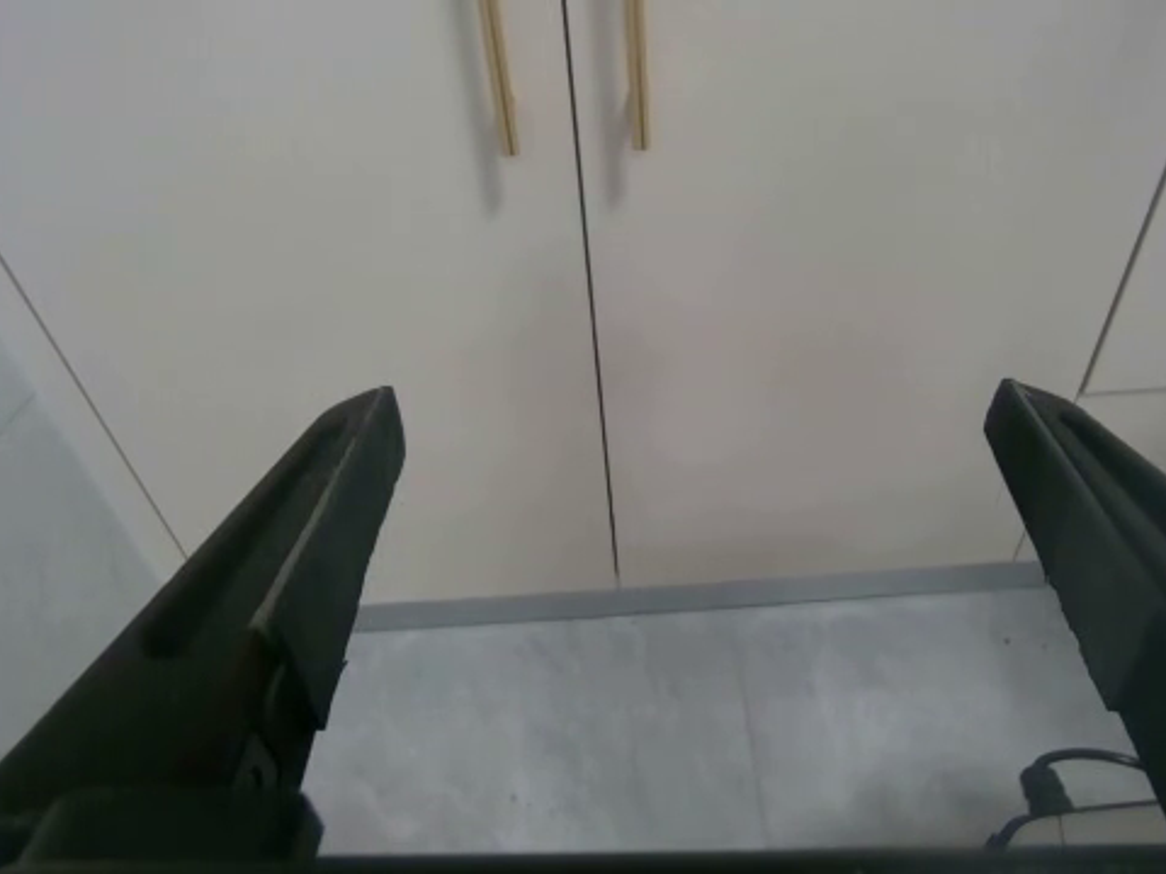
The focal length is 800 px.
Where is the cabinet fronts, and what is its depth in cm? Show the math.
Position in the image: (839, 292)
Endpoints: (596, 291), (1113, 291)
Span in the image = 1113 - 596 = 517 px
Physical span ≈ 40.6 cm
Distance = focal length × physical span / span in the image = 800 × 40.6 / 517 = 62.8 cm
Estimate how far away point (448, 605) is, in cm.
88.8
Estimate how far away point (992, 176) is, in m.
0.553
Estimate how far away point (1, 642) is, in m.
0.584
